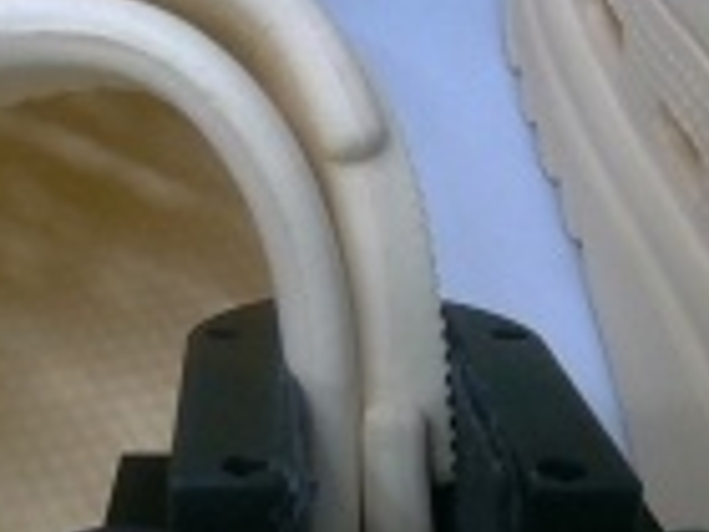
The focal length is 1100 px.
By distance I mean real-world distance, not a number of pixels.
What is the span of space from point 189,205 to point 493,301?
58mm

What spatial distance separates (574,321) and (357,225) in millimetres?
127

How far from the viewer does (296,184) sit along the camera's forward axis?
2.83 inches

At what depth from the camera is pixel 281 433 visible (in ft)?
0.256

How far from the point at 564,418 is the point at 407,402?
1.3 cm

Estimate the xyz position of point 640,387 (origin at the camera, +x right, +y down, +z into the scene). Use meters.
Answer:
(0.043, 0.019, 0.172)

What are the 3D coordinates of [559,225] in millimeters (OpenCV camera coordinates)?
(37, -7, 209)

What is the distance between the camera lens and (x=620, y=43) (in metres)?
0.190

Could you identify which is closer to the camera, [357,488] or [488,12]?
[357,488]

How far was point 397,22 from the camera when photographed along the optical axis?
0.244 m

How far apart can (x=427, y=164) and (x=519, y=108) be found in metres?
0.025

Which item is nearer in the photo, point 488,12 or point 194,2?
point 194,2

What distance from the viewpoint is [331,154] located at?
0.241 ft

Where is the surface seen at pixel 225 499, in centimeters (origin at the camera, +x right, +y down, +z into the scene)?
(-0.9, 1.6, 7.2)

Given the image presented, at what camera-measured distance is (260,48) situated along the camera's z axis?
0.242ft

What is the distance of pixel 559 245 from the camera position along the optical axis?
0.206 metres

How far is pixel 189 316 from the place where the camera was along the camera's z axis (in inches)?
6.37

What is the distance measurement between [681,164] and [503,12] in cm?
9.1

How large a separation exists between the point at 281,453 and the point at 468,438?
1.5 centimetres

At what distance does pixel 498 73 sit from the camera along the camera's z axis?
235 millimetres
